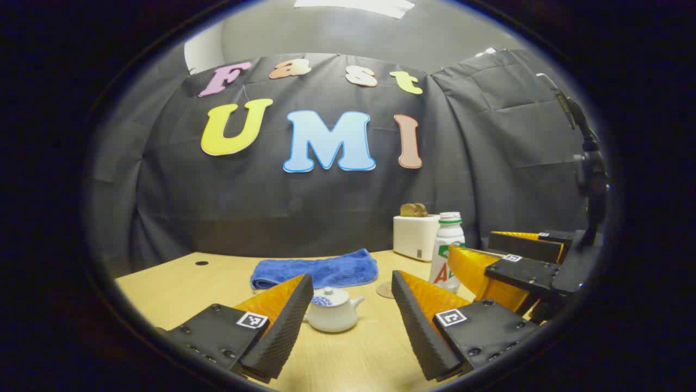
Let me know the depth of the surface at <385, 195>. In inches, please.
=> Its depth is about 33.2 inches.
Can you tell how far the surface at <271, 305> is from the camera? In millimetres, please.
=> Somewhere near 81 millimetres.
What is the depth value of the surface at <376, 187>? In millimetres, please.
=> About 833 millimetres.
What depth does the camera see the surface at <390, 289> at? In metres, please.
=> I'd estimate 0.373 metres.
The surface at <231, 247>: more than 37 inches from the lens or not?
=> No
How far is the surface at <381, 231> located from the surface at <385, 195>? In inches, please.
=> It comes to 7.8 inches.
